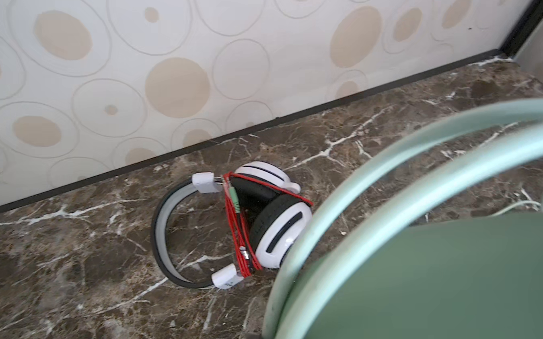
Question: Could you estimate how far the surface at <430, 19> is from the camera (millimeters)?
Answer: I'd estimate 556 mm.

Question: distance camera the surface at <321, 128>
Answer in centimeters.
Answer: It's roughly 53.6 cm from the lens.

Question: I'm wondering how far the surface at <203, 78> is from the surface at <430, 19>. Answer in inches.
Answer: Roughly 17.8 in in a straight line.

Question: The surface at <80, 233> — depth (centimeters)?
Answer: The surface at <80, 233> sits about 42.9 cm away.

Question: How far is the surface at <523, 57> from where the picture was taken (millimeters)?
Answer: The camera is 672 mm from the surface at <523, 57>.

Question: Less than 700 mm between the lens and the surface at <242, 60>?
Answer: Yep.

